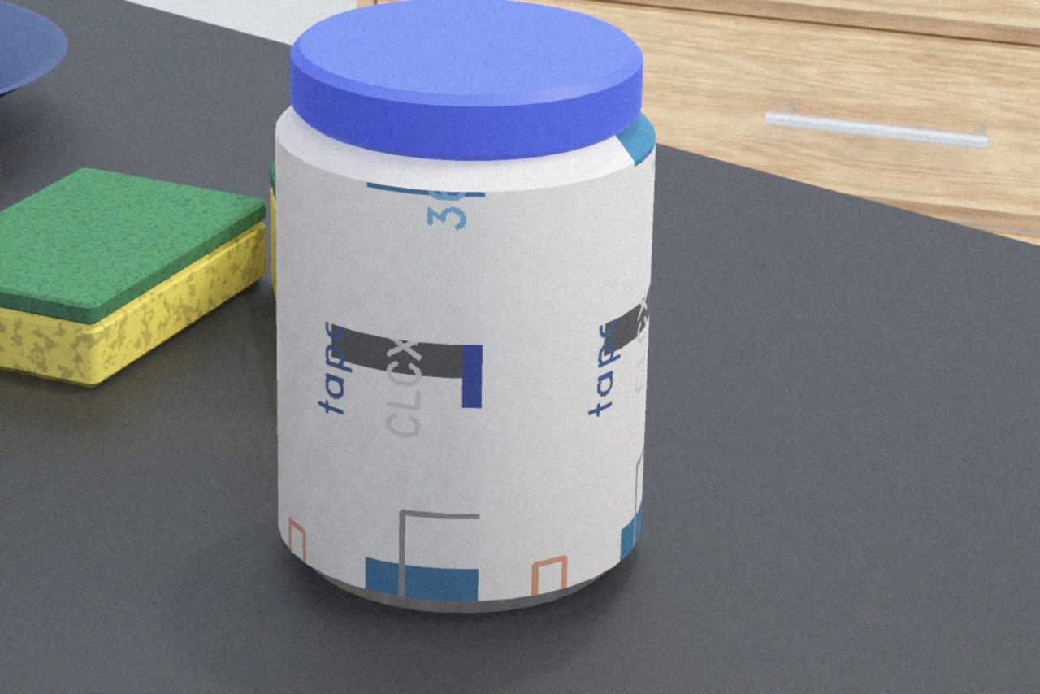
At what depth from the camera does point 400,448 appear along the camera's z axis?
71.3 cm

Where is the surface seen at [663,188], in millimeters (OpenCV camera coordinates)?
(45, -50, 1010)

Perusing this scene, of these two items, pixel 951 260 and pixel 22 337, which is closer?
pixel 22 337

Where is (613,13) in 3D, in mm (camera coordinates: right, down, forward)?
(69, -246, 2377)

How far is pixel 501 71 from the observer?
27.64 inches

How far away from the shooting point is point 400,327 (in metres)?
0.703

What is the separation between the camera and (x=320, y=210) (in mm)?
705

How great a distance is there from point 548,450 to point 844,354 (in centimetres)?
18.8

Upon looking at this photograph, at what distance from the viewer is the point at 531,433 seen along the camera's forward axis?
28.08 inches

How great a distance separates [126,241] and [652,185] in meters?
0.210

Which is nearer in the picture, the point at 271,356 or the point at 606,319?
the point at 606,319

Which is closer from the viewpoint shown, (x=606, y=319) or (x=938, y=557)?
(x=606, y=319)

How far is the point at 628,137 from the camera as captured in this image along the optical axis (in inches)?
28.09

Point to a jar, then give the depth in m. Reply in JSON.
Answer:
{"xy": [462, 301], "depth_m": 0.698}

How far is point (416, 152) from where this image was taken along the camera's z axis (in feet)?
2.265

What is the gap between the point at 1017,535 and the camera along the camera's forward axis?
2.551 feet

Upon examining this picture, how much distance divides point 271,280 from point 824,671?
267mm

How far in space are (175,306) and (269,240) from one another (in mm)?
83
